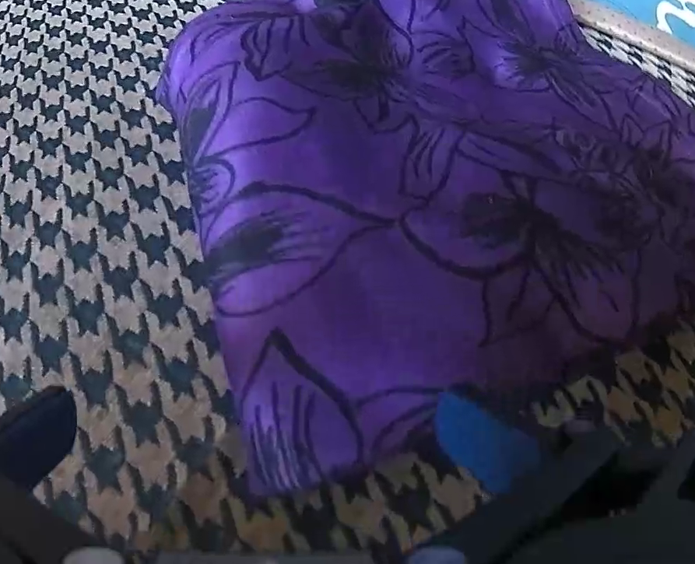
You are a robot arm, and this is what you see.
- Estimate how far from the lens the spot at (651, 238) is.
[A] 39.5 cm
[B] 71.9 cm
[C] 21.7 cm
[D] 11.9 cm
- [C] 21.7 cm
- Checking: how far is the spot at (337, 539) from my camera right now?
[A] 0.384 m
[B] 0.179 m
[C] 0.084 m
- [B] 0.179 m
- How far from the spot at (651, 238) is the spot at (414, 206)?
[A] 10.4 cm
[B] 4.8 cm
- [A] 10.4 cm
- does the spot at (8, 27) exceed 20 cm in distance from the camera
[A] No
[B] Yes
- [B] Yes
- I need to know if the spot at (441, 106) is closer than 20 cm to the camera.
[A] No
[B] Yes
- [A] No
